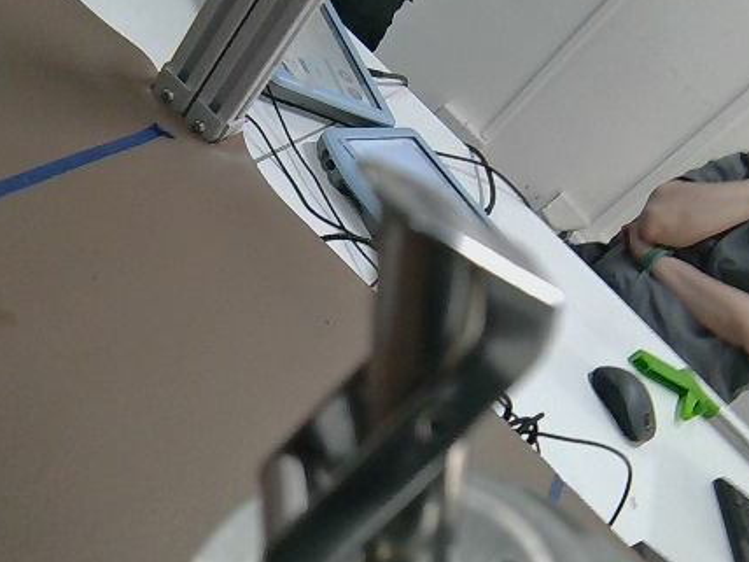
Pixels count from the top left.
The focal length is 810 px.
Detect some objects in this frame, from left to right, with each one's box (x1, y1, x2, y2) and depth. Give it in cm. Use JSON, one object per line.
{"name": "blue gray tablet device", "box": [318, 128, 488, 231], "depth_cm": 91.6}
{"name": "black computer mouse", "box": [588, 366, 656, 443], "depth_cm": 99.3}
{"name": "bright green plastic tool", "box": [630, 350, 721, 420], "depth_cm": 113.9}

